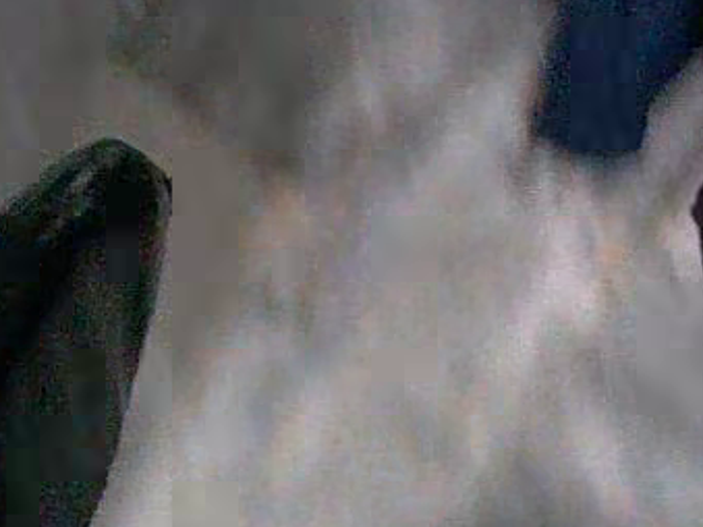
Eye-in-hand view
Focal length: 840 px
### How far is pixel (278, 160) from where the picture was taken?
870 mm

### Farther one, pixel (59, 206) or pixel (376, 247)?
pixel (376, 247)

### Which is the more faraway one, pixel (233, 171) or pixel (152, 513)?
pixel (233, 171)

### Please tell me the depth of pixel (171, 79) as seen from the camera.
920 mm

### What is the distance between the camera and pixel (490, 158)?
858 mm

